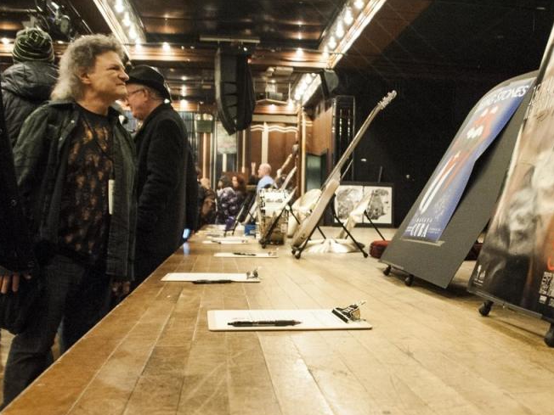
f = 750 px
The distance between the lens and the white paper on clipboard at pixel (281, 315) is 5.4 ft.
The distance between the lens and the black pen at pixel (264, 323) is 5.1 ft.
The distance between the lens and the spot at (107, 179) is 6.7 ft.
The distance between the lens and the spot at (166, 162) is 8.1 ft.
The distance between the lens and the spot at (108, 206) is 6.7 ft.
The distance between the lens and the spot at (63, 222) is 6.3 ft.
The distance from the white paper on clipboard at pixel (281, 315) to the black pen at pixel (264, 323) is 0.4 ft.
